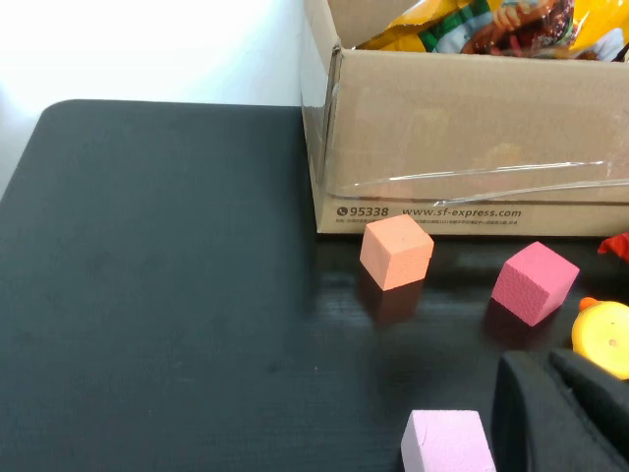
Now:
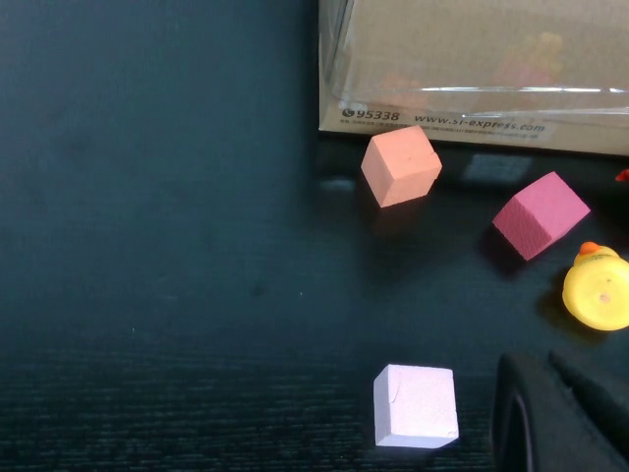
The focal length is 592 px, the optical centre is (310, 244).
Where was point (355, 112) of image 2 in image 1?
[348, 210]
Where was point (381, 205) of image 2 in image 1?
[383, 288]
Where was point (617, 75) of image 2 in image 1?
[572, 148]
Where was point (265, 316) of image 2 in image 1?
[282, 389]
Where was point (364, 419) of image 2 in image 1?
out of view
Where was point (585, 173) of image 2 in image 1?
[568, 253]
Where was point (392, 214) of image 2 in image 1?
[395, 296]
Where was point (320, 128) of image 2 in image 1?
[318, 230]
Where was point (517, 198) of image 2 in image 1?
[509, 263]
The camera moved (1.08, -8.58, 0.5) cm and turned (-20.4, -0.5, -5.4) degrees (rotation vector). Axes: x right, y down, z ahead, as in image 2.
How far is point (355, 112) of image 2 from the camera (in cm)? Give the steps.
Same point in image 1: (348, 210)
Lens distortion: small
Without the rotation = (348, 210) rotated by (20.4, 0.5, 5.4) degrees = (371, -11)
Shift in y = -11 - 112 = -123 px
Pixels from centre = -11 - 244 = -255 px
Depth = (focal length * move down - pixels from centre * move ahead) / shift = (592 * (-8.58) - (-255) * 0.5) / (-123) = (-5079.36 - (-127.5)) / (-123) = -4951.86 / (-123) = 40.3 cm
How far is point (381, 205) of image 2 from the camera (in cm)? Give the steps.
Same point in image 1: (383, 288)
Lens distortion: small
Without the rotation = (383, 288) rotated by (20.4, 0.5, 5.4) degrees = (397, 80)
Shift in y = 80 - 205 = -125 px
Pixels from centre = 80 - 244 = -164 px
Depth = (focal length * move down - pixels from centre * move ahead) / shift = (592 * (-8.58) - (-164) * 0.5) / (-125) = (-5079.36 - (-82)) / (-125) = -4997.36 / (-125) = 40.0 cm
